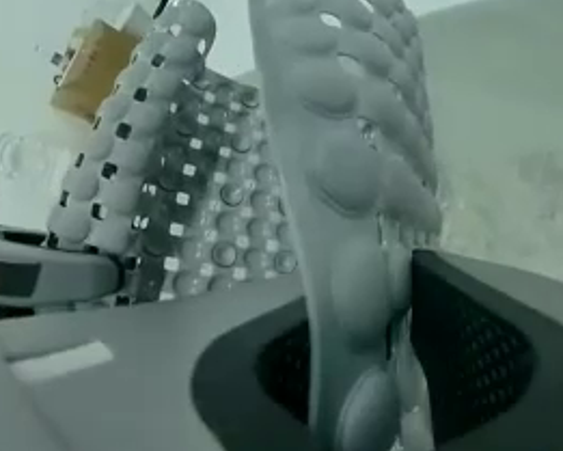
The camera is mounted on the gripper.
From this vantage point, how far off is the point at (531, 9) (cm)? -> 18.8cm
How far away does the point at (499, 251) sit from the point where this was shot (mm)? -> 642mm
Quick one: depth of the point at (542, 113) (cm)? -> 37.6cm
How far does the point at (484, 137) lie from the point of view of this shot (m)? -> 0.512m
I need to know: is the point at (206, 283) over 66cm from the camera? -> no
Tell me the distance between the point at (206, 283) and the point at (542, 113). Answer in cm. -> 50.7cm
